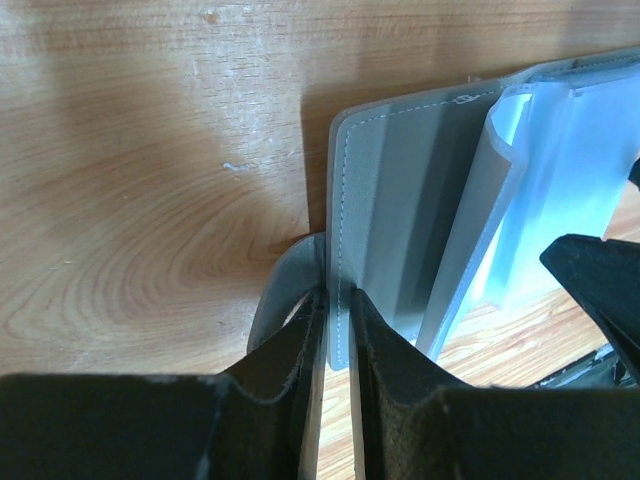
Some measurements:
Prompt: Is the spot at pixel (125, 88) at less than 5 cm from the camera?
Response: no

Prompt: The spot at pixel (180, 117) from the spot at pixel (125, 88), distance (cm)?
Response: About 1.3 cm apart.

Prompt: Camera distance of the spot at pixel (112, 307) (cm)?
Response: Looks like 11.8 cm.

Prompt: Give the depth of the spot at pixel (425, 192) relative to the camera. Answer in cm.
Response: I'd estimate 13.6 cm.

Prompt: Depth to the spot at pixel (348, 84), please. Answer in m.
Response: 0.115 m from the camera.

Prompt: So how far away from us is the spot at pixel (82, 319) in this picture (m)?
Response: Roughly 0.115 m from the viewpoint.

